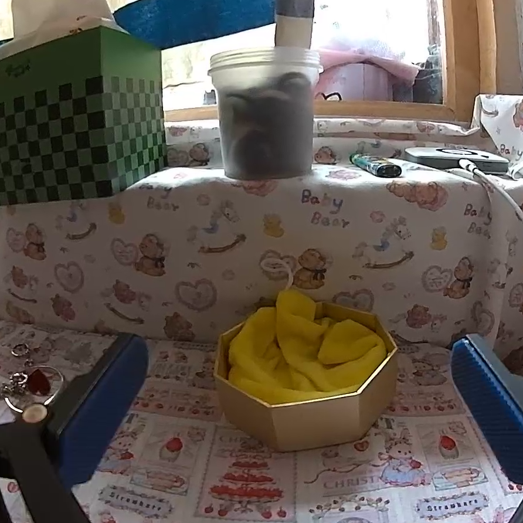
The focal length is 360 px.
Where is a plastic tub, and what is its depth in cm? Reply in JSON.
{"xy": [262, 86], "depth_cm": 25.5}
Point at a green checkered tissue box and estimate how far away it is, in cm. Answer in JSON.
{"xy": [63, 118], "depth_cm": 21.9}
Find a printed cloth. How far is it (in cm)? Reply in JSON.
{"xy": [200, 512], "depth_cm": 14.1}
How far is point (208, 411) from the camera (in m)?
0.221
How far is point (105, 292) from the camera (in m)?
0.292
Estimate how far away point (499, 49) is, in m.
0.327
